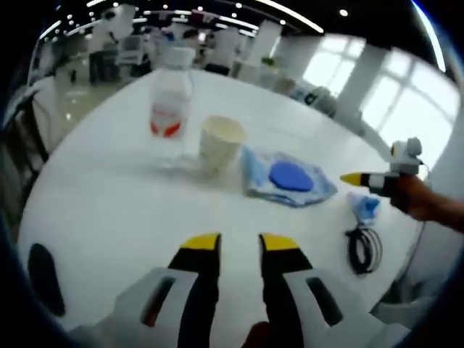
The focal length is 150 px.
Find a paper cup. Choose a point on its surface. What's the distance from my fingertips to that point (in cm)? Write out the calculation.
Where the fingertips would meet: pixel (235, 230), depth ≈ 12.4 cm
Paper cup: pixel (222, 134), depth ≈ 20.8 cm
Forward = object depth − fingertip depth = 20.8 − 12.4 = 8.4 cm
Right of the fingertips ≈ -1.8 cm
Down from the fingertips ≈ -10.0 cm
Total distance = √(forward² + right² + down²) = √(8.4² + (-1.8)² + (-10.0)²) = 13.2 cm
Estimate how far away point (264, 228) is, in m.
0.21
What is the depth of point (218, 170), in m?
0.24
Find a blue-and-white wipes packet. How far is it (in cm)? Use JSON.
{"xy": [257, 163], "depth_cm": 28.6}
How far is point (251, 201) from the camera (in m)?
0.23
